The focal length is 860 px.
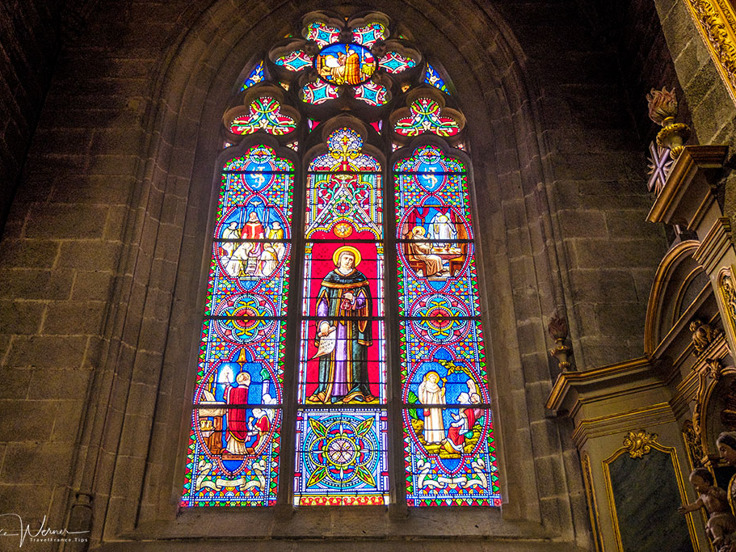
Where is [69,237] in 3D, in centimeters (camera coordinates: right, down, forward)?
(-244, -32, 702)

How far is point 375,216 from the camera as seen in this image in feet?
26.1

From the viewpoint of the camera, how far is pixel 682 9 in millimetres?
4650

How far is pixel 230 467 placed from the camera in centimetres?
652

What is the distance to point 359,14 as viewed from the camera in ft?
30.7

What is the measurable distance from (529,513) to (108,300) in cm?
356

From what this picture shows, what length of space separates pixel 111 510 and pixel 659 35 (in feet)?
19.7

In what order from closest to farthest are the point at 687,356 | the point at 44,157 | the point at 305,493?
the point at 687,356
the point at 305,493
the point at 44,157

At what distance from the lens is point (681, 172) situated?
4.03 meters

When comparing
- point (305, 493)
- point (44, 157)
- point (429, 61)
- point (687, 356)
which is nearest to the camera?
point (687, 356)

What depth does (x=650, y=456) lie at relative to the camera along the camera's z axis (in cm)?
520

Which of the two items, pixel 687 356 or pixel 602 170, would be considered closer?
pixel 687 356

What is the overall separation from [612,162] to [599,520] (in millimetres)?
3453

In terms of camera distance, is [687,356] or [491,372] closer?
[687,356]

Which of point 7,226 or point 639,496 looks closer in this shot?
point 639,496

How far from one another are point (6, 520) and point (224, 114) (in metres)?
4.44

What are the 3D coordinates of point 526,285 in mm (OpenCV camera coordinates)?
(1312, 80, 7133)

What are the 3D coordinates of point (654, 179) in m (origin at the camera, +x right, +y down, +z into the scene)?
(1.83, -0.61, 5.49)

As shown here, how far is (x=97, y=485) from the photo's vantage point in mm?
5978

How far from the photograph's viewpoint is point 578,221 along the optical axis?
23.5 ft

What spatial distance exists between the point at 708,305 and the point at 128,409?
411cm

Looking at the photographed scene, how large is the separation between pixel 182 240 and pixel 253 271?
663 mm

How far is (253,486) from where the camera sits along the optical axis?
645 cm
